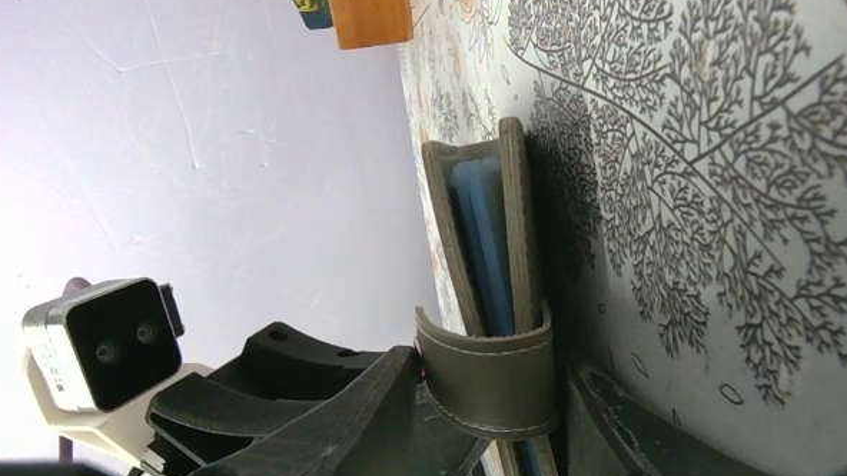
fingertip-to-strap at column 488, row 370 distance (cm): 2.0
